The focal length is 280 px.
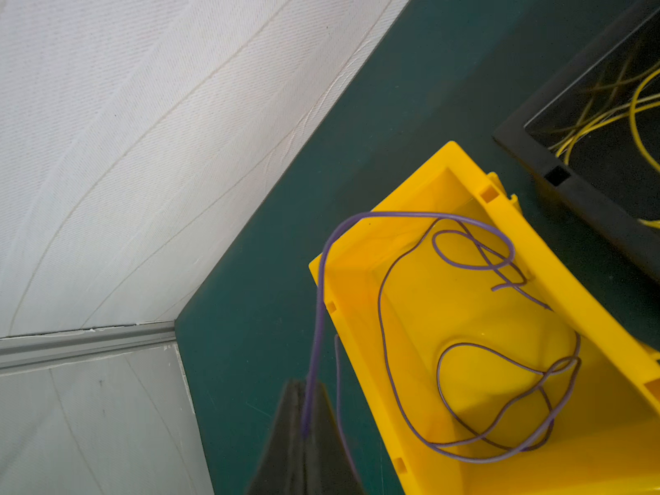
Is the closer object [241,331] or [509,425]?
[509,425]

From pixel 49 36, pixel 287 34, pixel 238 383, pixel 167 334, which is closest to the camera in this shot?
pixel 49 36

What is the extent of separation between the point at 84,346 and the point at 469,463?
486mm

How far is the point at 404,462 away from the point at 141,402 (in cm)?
43.8

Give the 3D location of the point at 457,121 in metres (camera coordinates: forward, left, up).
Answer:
(0.229, -0.100, 0.095)

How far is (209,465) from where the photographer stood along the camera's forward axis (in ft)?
1.244

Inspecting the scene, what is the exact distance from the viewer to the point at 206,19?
20.5 centimetres

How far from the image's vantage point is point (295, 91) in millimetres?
291

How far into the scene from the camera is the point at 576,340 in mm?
178

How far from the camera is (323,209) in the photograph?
0.989 ft

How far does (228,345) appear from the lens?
0.377 m

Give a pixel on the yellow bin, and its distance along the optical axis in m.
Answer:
[621, 449], 0.151 m

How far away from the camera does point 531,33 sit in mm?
205

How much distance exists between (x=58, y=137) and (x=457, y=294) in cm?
33.8

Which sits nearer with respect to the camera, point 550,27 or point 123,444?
point 550,27

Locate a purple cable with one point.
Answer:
(312, 367)

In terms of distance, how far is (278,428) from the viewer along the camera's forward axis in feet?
0.235

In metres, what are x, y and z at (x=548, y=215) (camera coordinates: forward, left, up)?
(0.192, -0.139, 0.019)

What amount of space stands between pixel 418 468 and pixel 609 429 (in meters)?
0.104
